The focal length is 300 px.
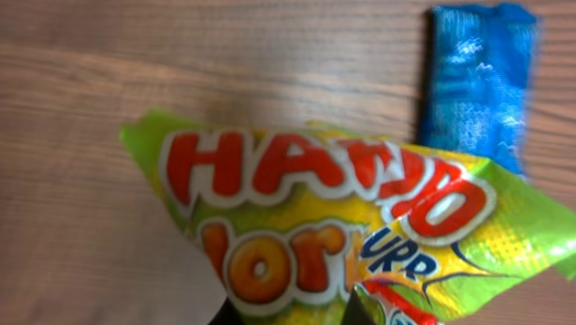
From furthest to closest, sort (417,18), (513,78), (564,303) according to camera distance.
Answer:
1. (564,303)
2. (417,18)
3. (513,78)

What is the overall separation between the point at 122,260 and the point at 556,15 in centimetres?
30.8

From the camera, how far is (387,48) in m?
0.181

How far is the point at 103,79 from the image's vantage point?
177 mm

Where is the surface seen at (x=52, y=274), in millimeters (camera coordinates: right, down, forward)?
(-151, 72, 193)

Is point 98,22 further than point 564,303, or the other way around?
point 564,303

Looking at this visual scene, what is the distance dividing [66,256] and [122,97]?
107mm

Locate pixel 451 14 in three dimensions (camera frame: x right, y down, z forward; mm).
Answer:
(89, -81, 166)

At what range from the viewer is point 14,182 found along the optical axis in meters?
0.183

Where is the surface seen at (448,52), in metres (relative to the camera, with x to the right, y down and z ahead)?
(0.088, -0.060, 0.166)

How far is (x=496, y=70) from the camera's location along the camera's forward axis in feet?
0.512

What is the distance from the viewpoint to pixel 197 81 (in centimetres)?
17.9

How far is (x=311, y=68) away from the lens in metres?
0.181

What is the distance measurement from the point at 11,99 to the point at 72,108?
0.113 ft

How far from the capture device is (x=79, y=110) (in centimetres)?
17.9

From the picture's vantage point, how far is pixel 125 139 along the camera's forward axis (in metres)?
0.182

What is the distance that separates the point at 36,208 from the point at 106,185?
46 millimetres

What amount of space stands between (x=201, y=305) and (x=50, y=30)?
0.621 feet

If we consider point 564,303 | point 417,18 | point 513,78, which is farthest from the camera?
point 564,303

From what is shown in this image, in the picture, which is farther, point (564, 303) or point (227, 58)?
point (564, 303)

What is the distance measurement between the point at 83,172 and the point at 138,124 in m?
0.046

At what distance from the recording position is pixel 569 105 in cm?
19.1
